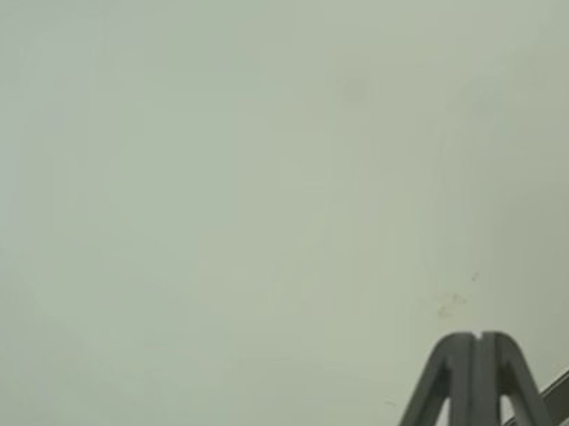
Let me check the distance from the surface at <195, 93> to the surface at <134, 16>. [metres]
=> 0.061 m
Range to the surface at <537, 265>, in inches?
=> 24.1 in
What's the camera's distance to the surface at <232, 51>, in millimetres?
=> 552 mm
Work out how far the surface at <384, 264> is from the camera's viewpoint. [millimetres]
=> 622 mm
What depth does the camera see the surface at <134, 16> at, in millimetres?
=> 549 mm
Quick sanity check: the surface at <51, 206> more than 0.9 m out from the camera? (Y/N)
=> N
